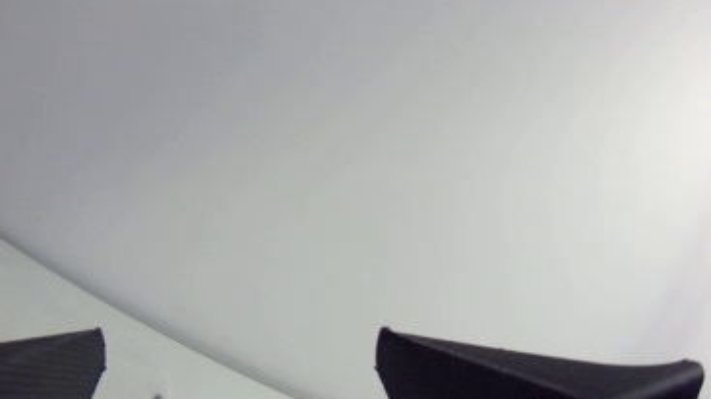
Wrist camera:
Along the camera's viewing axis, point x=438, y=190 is 583 millimetres out.
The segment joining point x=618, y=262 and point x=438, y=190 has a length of 331 millimetres.
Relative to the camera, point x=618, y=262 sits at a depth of 606 millimetres.
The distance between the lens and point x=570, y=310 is 625 millimetres.
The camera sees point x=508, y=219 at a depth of 592 millimetres.
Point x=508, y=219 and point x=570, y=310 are 195 millimetres apart.
